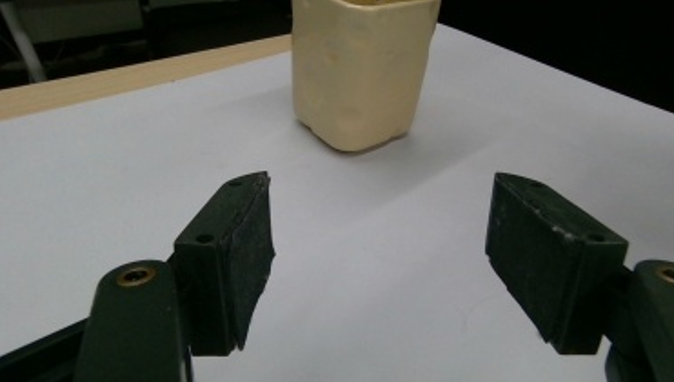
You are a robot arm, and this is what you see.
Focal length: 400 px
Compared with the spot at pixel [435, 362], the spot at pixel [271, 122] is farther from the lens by 15 centimetres.
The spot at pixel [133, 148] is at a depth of 30 centimetres.
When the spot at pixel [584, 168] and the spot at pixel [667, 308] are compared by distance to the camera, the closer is the spot at pixel [667, 308].
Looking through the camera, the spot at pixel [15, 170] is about 27 centimetres away.
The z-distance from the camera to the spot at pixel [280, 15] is 118 centimetres.
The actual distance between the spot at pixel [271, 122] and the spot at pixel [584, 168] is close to 26 centimetres.
